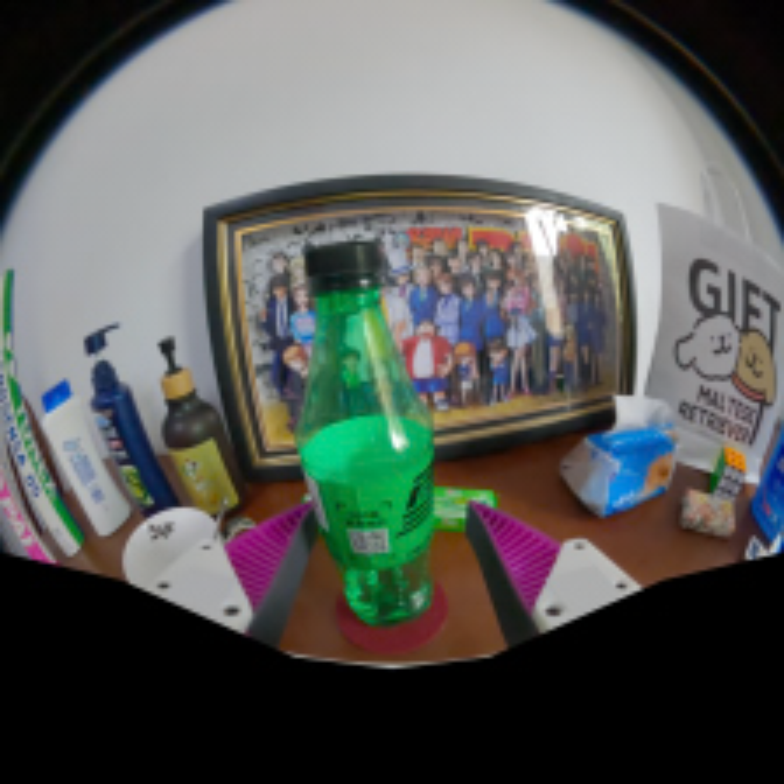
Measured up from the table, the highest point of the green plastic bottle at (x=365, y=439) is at 24.7 cm.
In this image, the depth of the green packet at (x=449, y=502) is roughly 28.6 cm.
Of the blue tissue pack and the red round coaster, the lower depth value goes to the red round coaster.
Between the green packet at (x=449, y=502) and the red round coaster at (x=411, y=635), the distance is 14.0 cm.
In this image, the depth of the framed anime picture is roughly 35.8 cm.
